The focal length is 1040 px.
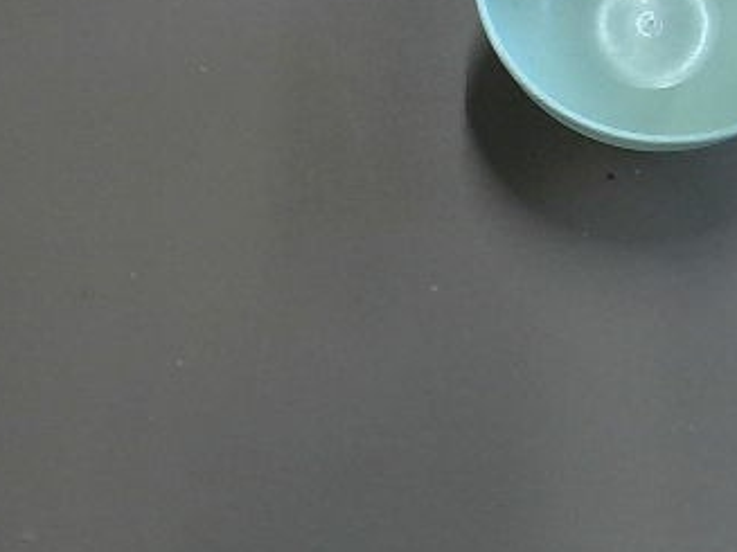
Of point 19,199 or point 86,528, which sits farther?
point 19,199

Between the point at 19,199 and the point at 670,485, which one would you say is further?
the point at 19,199

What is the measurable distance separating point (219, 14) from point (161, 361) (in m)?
0.143

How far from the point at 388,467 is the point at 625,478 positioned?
87mm

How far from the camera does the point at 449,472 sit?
384 mm

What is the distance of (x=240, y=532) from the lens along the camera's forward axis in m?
0.393

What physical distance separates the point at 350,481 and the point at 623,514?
0.101m

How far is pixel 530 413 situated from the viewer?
38.3 cm

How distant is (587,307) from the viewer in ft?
1.270

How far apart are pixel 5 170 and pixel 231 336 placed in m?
0.117

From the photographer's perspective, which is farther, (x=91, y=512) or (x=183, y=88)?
(x=183, y=88)

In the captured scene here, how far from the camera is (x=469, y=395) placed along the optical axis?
1.275 feet

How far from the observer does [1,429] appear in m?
0.415

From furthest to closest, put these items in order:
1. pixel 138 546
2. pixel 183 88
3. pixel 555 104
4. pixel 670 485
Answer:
pixel 183 88 > pixel 138 546 > pixel 670 485 > pixel 555 104

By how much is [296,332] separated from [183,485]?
0.232ft

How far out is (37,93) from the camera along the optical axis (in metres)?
0.441

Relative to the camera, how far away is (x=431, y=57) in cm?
41.6

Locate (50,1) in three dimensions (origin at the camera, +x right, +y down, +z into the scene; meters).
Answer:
(-0.130, -0.114, 0.448)

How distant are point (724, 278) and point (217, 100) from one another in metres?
0.211

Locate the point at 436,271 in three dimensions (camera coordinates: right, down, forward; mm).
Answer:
(26, -2, 399)

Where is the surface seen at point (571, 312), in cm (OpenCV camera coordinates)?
(7.6, 1.4, 38.8)

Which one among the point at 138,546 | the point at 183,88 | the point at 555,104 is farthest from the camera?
the point at 183,88

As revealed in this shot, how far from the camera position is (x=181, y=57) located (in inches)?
17.07
